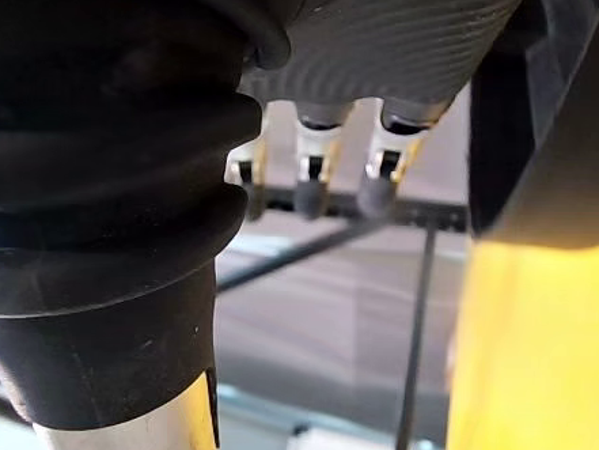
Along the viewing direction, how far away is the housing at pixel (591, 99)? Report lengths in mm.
84 millimetres

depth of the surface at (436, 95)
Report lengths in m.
0.105 metres

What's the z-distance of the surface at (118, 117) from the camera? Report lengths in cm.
5.3 centimetres

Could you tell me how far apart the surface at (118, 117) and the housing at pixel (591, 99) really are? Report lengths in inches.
3.3 inches

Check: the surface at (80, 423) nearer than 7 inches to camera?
yes

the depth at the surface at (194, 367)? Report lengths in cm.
8.0 centimetres

